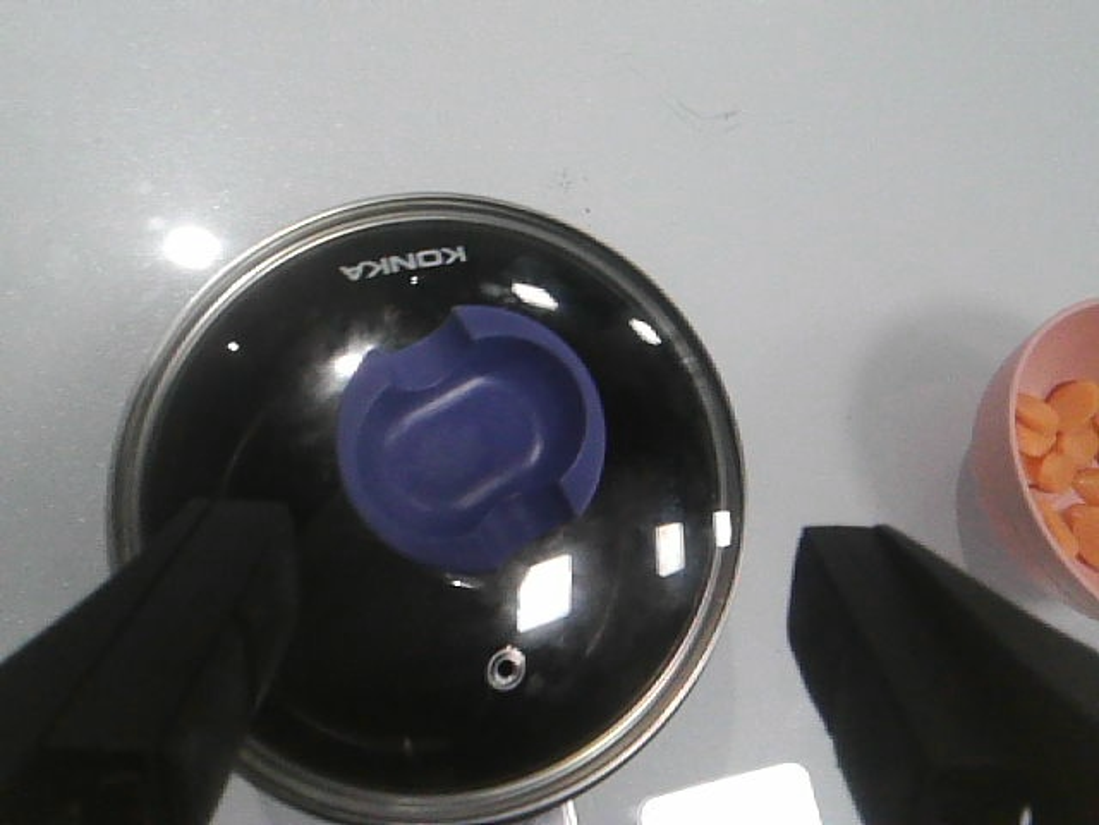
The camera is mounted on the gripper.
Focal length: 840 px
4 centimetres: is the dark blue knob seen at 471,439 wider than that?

Yes

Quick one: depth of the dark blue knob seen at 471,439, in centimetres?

It's roughly 19.1 centimetres from the lens.

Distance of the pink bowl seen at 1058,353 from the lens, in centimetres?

Around 34.8 centimetres.

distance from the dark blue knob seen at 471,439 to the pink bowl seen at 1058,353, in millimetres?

276 millimetres

